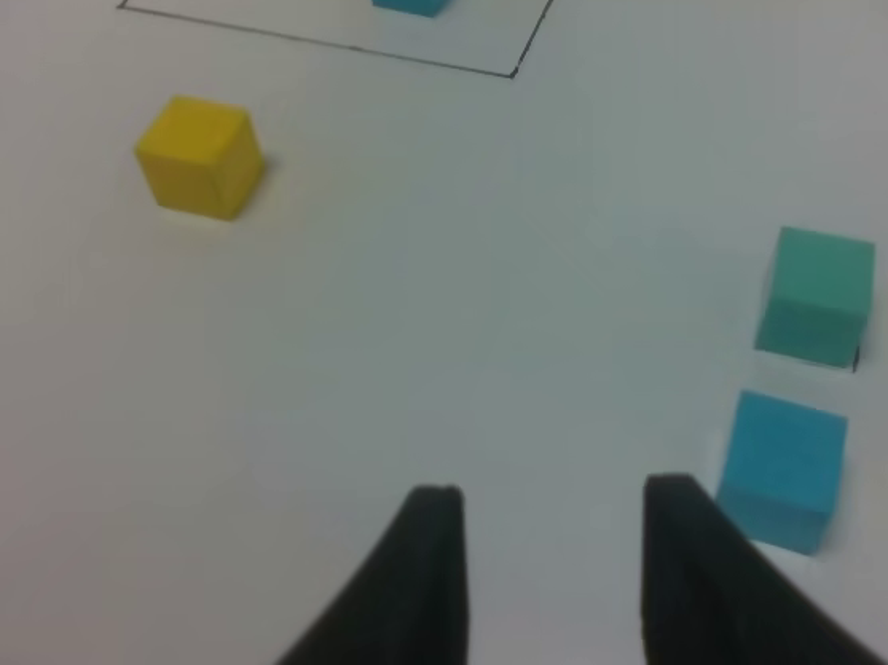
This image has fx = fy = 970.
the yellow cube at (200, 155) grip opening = 2.2 in.
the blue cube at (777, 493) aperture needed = 1.5 in.
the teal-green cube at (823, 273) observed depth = 15.4 in.
